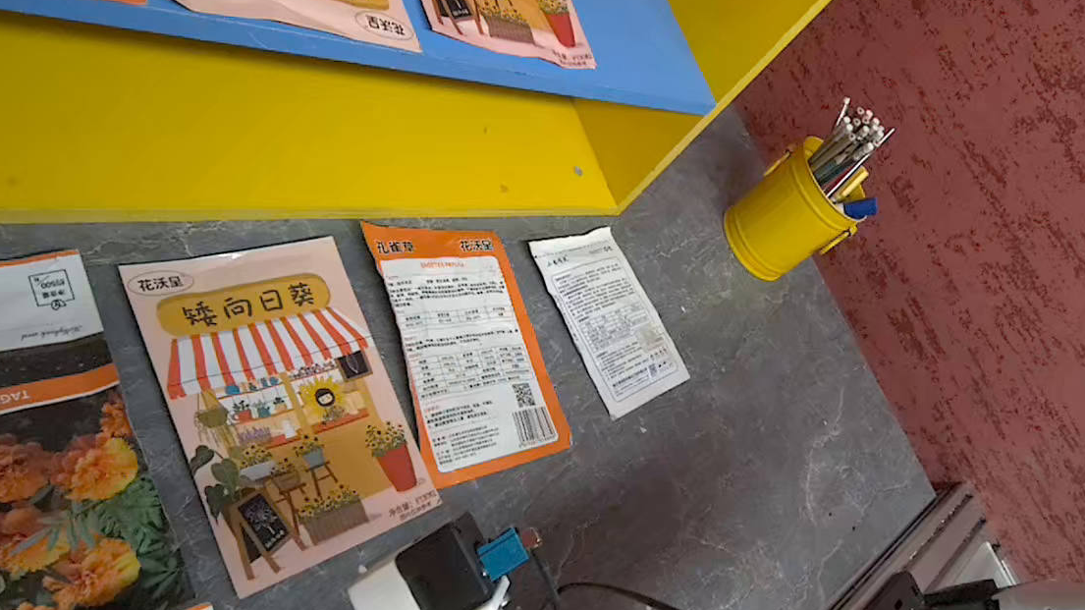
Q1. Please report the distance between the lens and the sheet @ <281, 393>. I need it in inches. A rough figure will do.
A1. 15 inches

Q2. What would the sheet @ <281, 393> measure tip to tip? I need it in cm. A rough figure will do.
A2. 17 centimetres

